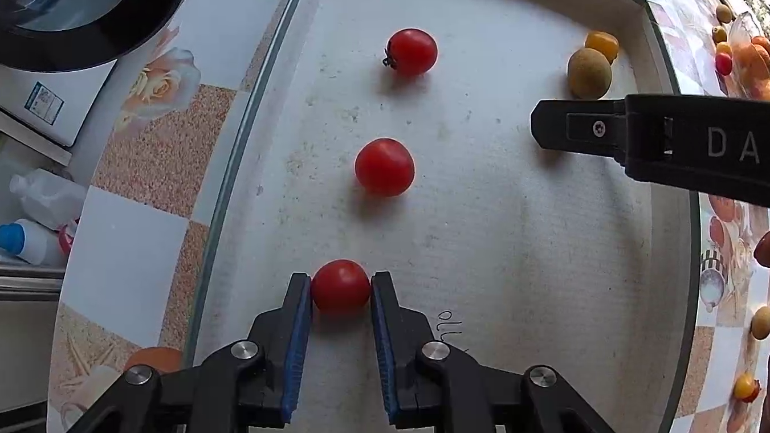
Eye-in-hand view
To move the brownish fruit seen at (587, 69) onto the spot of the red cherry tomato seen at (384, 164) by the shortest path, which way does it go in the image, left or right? Left
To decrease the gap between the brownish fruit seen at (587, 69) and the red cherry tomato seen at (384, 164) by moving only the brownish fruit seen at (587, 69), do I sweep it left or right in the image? Left
